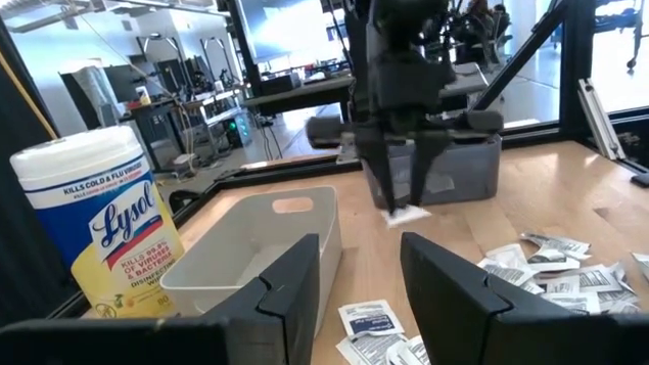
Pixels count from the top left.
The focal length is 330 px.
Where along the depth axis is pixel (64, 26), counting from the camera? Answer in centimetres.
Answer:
around 436.3cm
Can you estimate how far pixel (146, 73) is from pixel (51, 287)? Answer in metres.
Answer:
around 3.603m
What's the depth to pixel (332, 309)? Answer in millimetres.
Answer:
around 326mm
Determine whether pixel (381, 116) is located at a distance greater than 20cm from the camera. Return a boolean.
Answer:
true
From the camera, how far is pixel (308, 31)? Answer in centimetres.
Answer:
around 132.7cm
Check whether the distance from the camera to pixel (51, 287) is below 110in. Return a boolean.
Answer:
true
